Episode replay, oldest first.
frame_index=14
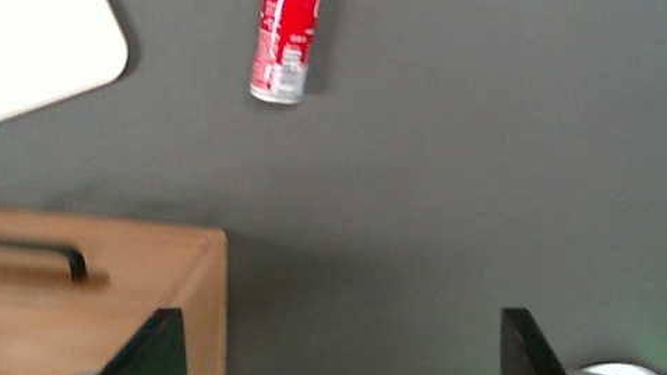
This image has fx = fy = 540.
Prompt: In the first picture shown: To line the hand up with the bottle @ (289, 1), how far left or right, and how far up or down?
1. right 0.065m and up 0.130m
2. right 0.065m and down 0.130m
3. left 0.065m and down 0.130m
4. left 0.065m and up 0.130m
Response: 4

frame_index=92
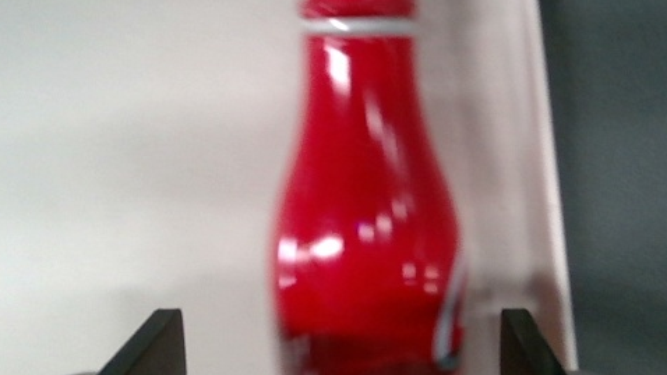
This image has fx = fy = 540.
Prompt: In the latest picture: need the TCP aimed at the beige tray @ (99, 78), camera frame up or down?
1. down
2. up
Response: 2

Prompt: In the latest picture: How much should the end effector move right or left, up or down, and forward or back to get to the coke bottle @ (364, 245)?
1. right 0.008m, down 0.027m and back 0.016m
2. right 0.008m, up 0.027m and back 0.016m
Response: 2

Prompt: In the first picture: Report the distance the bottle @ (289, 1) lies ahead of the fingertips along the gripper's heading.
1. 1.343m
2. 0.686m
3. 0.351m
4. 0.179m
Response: 3

